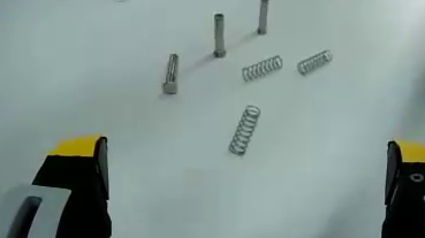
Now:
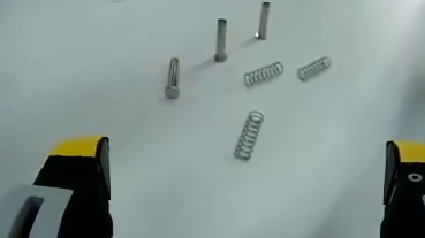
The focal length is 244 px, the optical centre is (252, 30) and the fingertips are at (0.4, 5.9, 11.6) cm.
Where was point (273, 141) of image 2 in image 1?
[271, 137]
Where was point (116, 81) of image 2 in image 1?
[115, 77]
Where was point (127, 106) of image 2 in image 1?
[123, 102]
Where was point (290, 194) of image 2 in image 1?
[288, 193]
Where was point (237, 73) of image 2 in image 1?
[236, 67]
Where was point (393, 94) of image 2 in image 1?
[398, 88]
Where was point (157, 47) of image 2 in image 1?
[158, 45]
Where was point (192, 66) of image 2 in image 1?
[192, 62]
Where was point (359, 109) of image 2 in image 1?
[363, 103]
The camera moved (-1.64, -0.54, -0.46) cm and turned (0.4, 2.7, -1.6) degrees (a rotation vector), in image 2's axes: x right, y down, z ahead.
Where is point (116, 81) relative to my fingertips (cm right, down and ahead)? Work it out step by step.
Match in image 1: (115, 77)
Lens distortion: large, but it has little effect on this depth
Corrected for the turn = (115, 77) rotated by (-0.4, -2.7, 1.6) degrees = (98, 76)
Parallax in x = 98 − 116 = -18 px
Pixels from centre = 98 − 252 = -154 px
Depth = (focal length × move right − pixels from centre × move ahead) / parallax = (244 × (-1.64) − (-154) × (-0.46)) / (-18) = (-400.16 − 70.84) / (-18) = -471 / (-18) = 26.2 cm
Right of the camera ≈ -16.6 cm
Down from the camera ≈ 6.3 cm
Offset = (right, down, depth) − fingertips = (-16.6, 6.3, 26.2) − (0.4, 5.9, 11.6) = (-17.0, 0.4, 14.6) cm
Between the fingers? no
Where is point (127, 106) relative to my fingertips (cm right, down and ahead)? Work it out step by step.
Match in image 1: (123, 102)
Lens distortion: large, but it has little effect on this depth
Corrected for the turn = (123, 102) rotated by (-0.4, -2.7, 1.6) degrees = (106, 102)
Parallax in x = 106 − 127 = -21 px
Pixels from centre = 106 − 252 = -146 px
Depth = (focal length × move right − pixels from centre × move ahead) / parallax = (244 × (-1.64) − (-146) × (-0.46)) / (-21) = (-400.16 − 67.16) / (-21) = -467.32 / (-21) = 22.3 cm
Right of the camera ≈ -13.2 cm
Down from the camera ≈ 8.0 cm
Offset = (right, down, depth) − fingertips = (-13.2, 8.0, 22.3) − (0.4, 5.9, 11.6) = (-13.6, 2.1, 10.7) cm
Between the fingers? no
